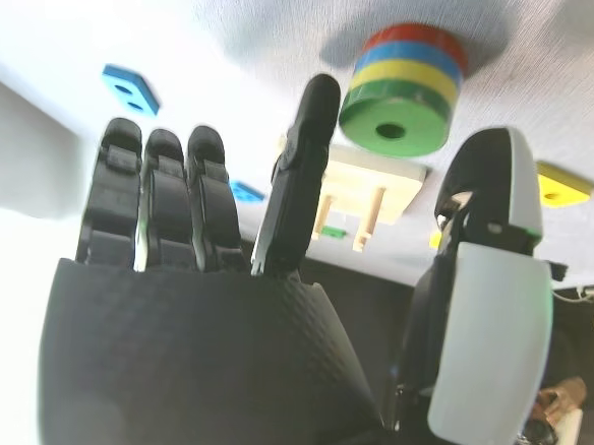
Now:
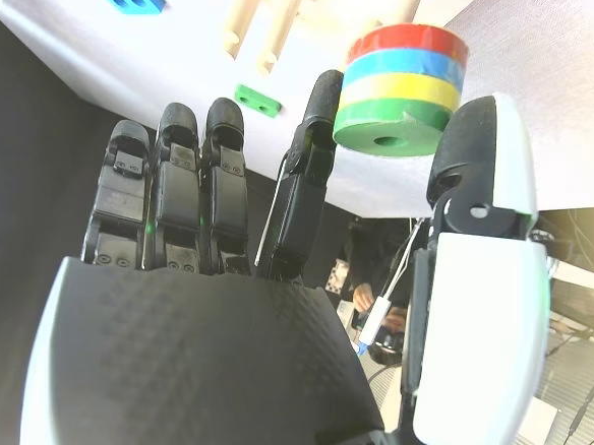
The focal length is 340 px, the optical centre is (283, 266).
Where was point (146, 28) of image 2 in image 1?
[256, 205]
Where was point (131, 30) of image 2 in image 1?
[247, 206]
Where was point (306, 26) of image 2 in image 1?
[339, 208]
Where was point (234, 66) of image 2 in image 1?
hidden
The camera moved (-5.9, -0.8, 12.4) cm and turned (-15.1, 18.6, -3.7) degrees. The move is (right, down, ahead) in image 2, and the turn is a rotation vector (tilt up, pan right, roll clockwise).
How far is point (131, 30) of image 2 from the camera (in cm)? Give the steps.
Same point in image 1: (247, 206)
Lens distortion: too large to triangulate
Depth by eye ≈ 30.0 cm
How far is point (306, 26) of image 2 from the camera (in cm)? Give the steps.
Same point in image 1: (339, 208)
Lens distortion: small
With the camera's turn undone = (339, 208) rotated by (15.1, -18.6, 3.7) degrees = (234, 109)
Disparity in y = 109 − 26 = 83 px
Pixels from centre = 109 − 266 = -157 px
Depth = (focal length × move down − pixels from centre × move ahead) ÷ disparity = (340 × (-0.8) − (-157) × 12.4) ÷ 83 = (-272 − (-1946.8)) ÷ 83 = 1674.8 ÷ 83 = 20.2 cm
